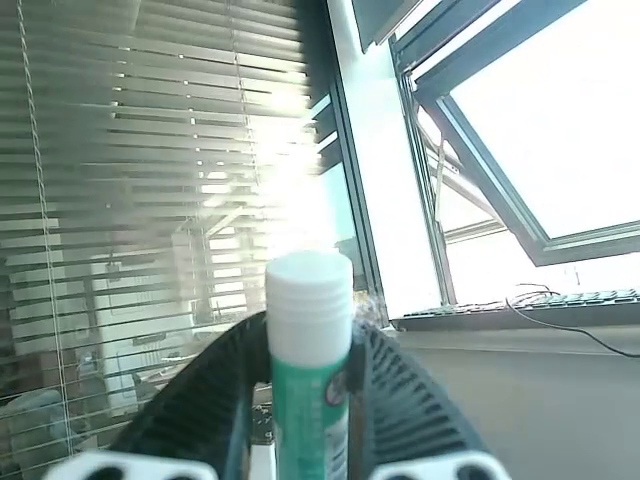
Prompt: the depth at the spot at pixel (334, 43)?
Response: 32.8 in

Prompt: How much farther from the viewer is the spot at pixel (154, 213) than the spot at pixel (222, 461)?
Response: 23.9 in

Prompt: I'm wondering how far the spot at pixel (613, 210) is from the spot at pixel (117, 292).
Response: 33.0 in

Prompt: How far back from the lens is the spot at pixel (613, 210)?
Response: 32.1 in

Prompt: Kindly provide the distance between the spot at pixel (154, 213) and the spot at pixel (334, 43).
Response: 17.6 in

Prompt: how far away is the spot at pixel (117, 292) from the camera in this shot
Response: 25.2 in

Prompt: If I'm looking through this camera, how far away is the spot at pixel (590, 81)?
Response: 30.1 in

